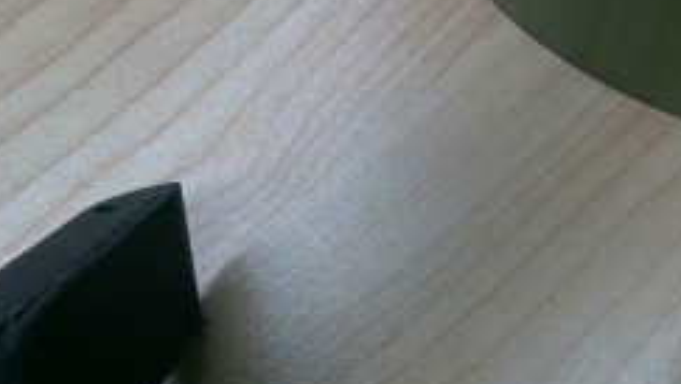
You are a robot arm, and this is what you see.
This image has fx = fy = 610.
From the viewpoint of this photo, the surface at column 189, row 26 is 127 millimeters away.
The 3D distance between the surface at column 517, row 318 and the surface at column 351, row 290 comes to 27 millimeters.
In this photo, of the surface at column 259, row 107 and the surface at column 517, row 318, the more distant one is the surface at column 259, row 107.
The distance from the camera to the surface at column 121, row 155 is 116 millimeters.
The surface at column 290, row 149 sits 112 millimeters from the camera.
